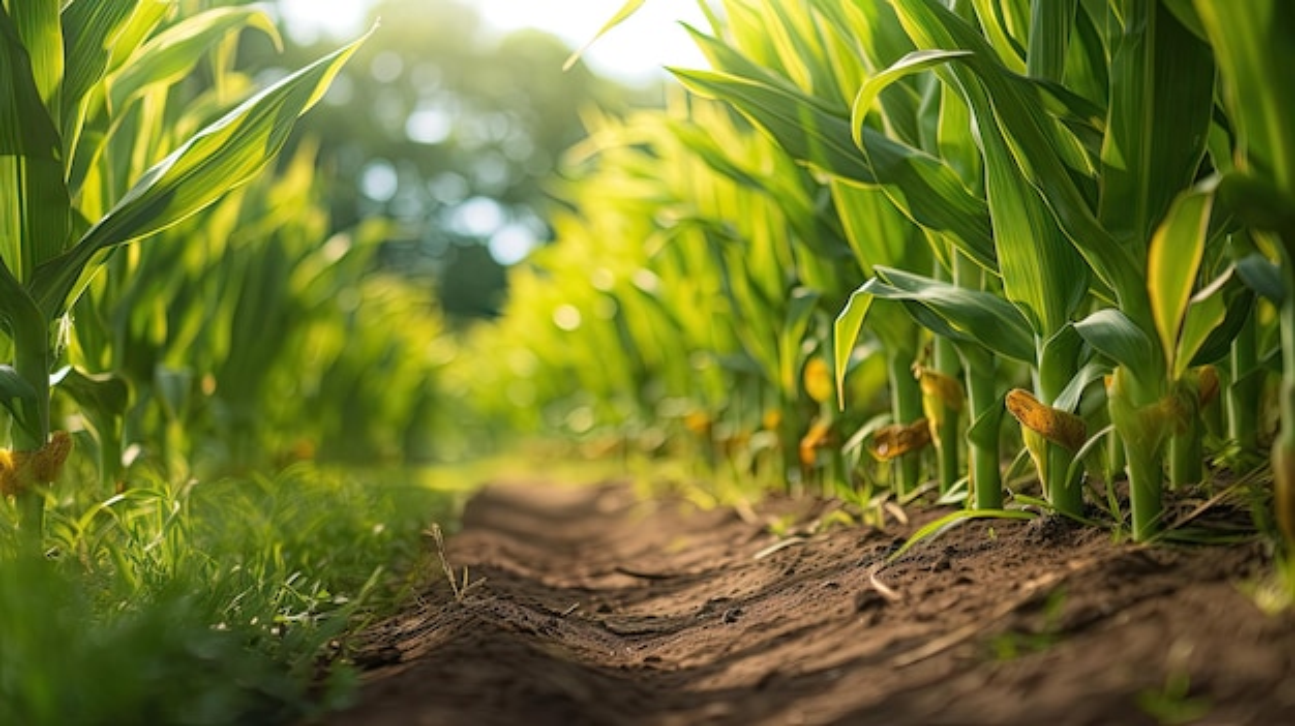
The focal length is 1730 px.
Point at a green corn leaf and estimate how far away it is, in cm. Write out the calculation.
Pixel: (193, 172)
Endpoints: (36, 292), (371, 32)
Size in pixels = √((371 − 36)² + (292 − 32)²) = 424 px
Real size ≈ 48.1 cm
Depth = focal length × real size / size in pixels = 1730 × 48.1 / 424 = 196.3 cm
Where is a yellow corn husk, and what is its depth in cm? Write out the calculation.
Pixel: (1047, 420)
Endpoints: (1008, 398), (1087, 439)
Size in pixels = √((1087 − 1008)² + (439 − 398)²) = 89 px
Real size ≈ 9.4 cm
Depth = focal length × real size / size in pixels = 1730 × 9.4 / 89 = 182.7 cm
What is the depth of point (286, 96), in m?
1.974
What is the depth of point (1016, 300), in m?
1.886
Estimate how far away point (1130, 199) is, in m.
1.755
